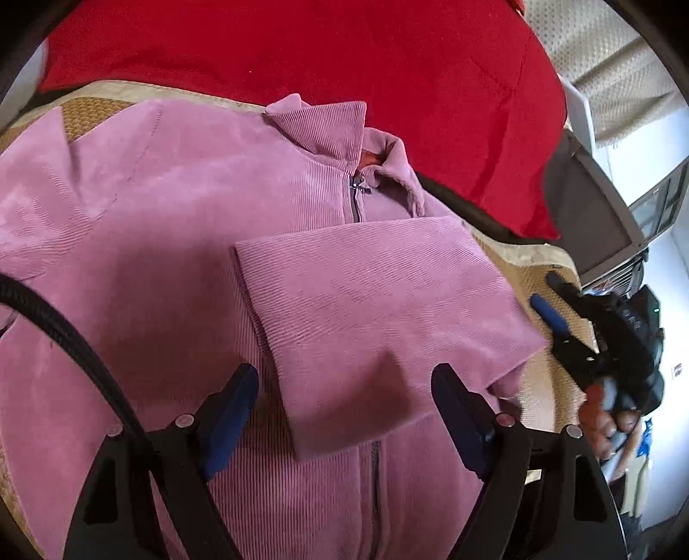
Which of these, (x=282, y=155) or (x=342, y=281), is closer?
(x=342, y=281)

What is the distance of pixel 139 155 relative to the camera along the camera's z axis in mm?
123

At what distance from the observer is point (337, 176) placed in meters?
0.21

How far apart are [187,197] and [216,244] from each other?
42mm

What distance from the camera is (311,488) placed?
0.341 feet

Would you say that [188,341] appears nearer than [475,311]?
Yes

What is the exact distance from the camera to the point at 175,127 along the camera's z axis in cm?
14.5

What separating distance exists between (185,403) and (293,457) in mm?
56

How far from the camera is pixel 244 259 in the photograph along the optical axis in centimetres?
13.7

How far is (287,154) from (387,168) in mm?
103

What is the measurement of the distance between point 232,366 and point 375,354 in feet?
0.24

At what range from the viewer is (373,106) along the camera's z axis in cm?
29.3

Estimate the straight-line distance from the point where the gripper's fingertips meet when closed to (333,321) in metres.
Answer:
0.02

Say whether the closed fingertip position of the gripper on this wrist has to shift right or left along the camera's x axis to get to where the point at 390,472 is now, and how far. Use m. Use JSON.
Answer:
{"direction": "right", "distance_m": 0.028}

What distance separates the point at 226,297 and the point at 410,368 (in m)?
0.10

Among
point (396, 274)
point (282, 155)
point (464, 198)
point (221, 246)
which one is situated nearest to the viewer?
point (221, 246)

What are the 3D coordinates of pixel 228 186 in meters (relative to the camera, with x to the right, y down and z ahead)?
(-0.078, -0.074, 0.156)

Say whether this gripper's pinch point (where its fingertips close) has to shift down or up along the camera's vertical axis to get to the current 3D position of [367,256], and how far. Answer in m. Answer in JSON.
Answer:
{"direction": "up", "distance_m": 0.059}

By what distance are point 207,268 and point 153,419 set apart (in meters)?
0.08

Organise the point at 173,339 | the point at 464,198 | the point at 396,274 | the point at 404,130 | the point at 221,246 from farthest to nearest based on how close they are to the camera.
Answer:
1. the point at 464,198
2. the point at 404,130
3. the point at 396,274
4. the point at 221,246
5. the point at 173,339

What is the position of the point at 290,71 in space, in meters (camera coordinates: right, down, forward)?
(-0.066, -0.278, 0.235)

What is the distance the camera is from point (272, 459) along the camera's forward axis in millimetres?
103

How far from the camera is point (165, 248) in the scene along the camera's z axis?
0.380ft

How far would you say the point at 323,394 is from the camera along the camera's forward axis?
4.78 inches

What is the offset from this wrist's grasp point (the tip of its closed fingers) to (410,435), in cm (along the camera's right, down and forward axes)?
(4.1, 5.1, 1.2)

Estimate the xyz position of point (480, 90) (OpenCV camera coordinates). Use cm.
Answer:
(24.9, -37.1, 31.9)

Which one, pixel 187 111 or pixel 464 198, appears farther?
pixel 464 198
